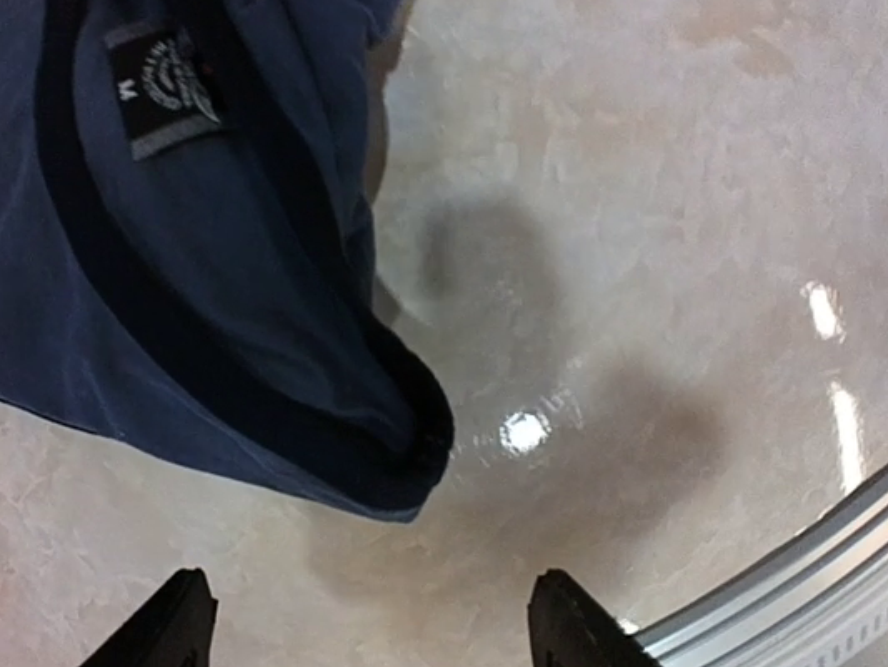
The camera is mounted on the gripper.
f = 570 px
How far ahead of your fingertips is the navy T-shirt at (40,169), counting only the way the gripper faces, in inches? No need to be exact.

3

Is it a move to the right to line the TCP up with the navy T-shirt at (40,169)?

no

